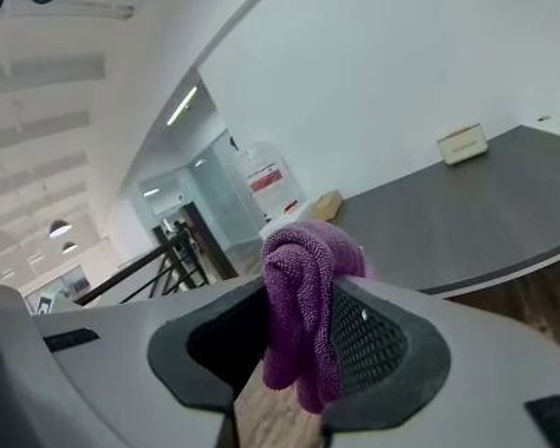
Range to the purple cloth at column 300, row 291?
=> Approximately 104 millimeters
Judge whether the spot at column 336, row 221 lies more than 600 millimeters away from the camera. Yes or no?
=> Yes
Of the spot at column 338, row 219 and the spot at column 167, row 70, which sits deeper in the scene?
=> The spot at column 167, row 70
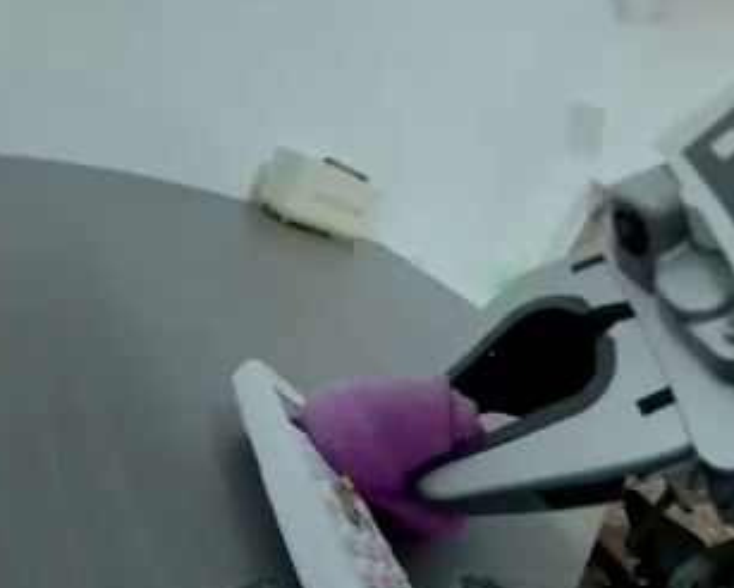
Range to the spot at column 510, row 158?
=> Approximately 1290 millimeters
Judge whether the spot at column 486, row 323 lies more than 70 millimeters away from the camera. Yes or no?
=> Yes
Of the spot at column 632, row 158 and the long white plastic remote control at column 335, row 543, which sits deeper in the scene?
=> The spot at column 632, row 158
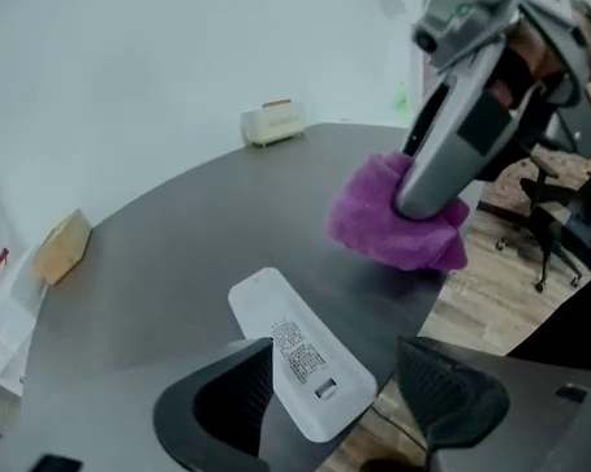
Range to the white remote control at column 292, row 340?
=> Approximately 111 millimeters
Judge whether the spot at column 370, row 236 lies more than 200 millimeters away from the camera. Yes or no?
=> No
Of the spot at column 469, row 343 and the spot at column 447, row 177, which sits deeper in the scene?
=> The spot at column 469, row 343
